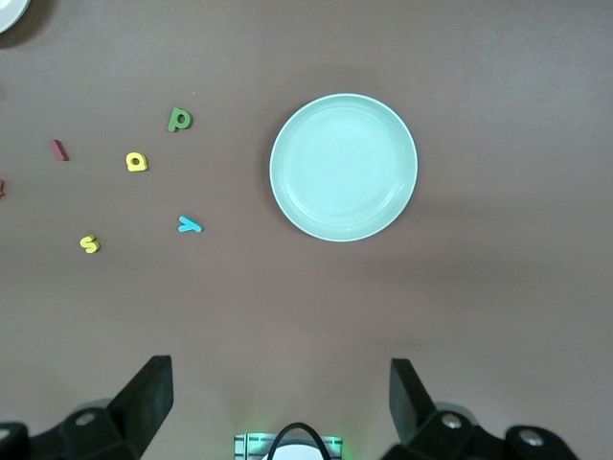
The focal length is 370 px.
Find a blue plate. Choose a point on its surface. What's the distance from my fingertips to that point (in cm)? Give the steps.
Where the fingertips would meet: pixel (284, 366), depth ≈ 16.4 cm
Blue plate: pixel (343, 158), depth ≈ 51.2 cm
Forward = object depth - fingertip depth = 51.2 - 16.4 = 34.8 cm
Right of the fingertips ≈ 5.8 cm
Down from the fingertips ≈ -16.0 cm
Distance = √(forward² + right² + down²) = √(34.8² + 5.8² + (-16.0)²) = 38.7 cm
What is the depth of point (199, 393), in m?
0.636
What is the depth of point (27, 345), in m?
0.598
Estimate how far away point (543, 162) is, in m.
0.525
